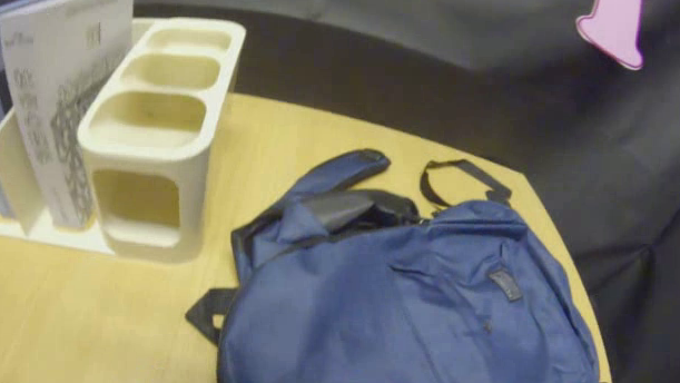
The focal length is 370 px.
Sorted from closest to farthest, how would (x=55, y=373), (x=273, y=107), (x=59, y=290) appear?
(x=55, y=373) < (x=59, y=290) < (x=273, y=107)

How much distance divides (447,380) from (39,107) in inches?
16.08

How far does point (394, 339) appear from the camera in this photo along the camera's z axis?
276mm

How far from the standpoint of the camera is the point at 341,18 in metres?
0.56

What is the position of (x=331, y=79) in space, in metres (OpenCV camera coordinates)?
(-0.006, -0.232, 0.646)

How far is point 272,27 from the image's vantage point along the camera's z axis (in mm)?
570

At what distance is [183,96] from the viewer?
30.6 centimetres

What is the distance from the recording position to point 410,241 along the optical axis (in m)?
0.37

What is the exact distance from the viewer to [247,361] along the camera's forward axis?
23.0 cm

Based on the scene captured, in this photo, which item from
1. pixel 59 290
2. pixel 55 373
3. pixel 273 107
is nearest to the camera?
pixel 55 373

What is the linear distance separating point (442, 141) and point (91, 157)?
0.65 meters

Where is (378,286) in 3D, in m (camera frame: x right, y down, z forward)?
(0.036, 0.092, 0.313)

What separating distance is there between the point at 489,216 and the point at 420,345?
0.719 ft

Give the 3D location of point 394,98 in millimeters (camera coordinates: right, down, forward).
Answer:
(107, -198, 666)

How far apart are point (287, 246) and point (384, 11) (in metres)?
0.47

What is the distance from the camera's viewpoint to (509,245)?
43.2 centimetres

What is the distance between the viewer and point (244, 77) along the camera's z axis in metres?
0.65

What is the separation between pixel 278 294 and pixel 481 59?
0.56 m

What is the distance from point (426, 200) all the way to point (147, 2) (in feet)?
2.01

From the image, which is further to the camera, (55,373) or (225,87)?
(225,87)

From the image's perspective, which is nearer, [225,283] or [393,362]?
[393,362]

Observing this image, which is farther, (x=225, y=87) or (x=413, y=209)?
(x=413, y=209)

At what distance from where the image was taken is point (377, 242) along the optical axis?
348mm
